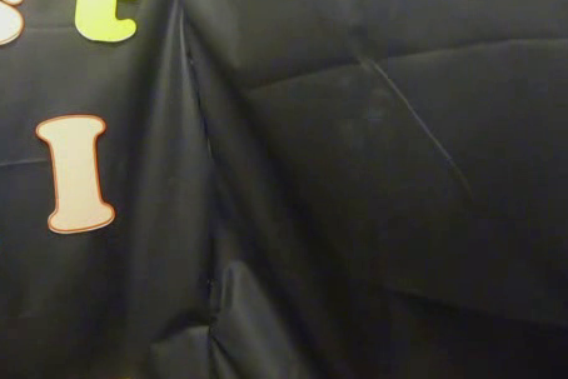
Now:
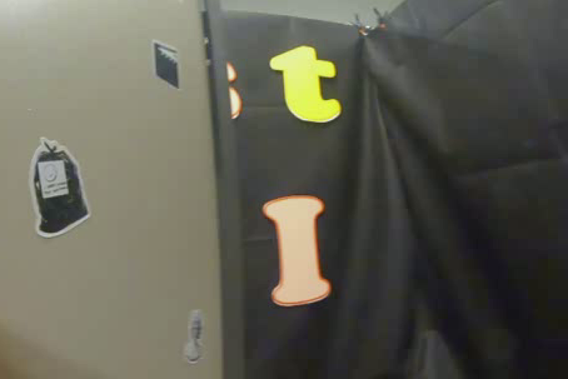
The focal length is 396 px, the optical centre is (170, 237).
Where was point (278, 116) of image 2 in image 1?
[64, 37]
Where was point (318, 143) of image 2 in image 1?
[106, 62]
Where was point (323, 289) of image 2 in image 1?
[105, 215]
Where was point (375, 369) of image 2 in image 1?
[178, 305]
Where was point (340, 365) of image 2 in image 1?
[136, 299]
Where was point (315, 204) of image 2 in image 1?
[96, 124]
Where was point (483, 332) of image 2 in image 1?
[287, 261]
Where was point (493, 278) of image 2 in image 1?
[292, 201]
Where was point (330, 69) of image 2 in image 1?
out of view
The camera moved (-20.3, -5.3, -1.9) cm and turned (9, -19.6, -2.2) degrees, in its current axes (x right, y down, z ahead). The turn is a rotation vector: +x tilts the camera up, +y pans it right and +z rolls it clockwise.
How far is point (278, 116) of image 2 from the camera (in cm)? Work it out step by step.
Same point in image 1: (64, 37)
Lens distortion: too large to triangulate
Depth by eye ~ 90.5 cm
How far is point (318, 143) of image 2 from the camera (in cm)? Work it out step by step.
Same point in image 1: (106, 62)
Lens distortion: too large to triangulate
Depth by eye ~ 90.5 cm
